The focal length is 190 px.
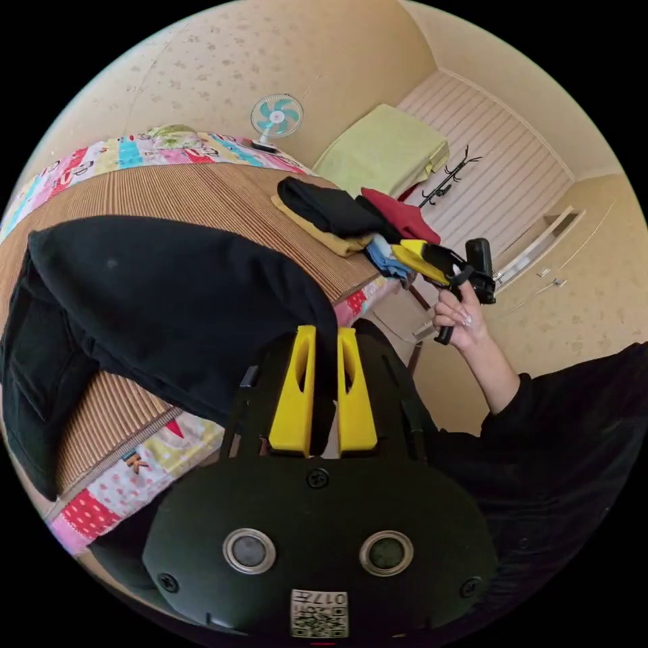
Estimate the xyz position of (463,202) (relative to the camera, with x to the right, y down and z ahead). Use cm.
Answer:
(137.4, -130.9, 136.8)

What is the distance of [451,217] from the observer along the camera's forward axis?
1523 millimetres

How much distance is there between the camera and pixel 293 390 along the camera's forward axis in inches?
3.16

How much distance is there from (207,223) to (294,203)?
25.3cm

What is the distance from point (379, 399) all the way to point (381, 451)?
0.023 metres

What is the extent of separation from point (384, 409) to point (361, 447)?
0.019 meters

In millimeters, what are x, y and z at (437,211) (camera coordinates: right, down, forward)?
(1150, -1252, 1566)

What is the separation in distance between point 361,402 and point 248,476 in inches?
2.03

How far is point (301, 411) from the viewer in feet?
0.237

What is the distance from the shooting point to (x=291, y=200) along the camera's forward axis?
46.1 cm

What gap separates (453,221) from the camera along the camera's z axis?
1.535 meters

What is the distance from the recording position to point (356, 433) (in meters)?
0.065

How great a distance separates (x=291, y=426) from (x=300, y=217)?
550 millimetres

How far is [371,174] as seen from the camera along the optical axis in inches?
54.34

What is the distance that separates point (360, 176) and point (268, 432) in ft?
6.696

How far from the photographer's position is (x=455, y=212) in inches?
57.97

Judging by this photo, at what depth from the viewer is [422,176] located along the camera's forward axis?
1.361 metres

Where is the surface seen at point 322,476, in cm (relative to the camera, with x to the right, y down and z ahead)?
(-0.2, 4.4, 4.8)
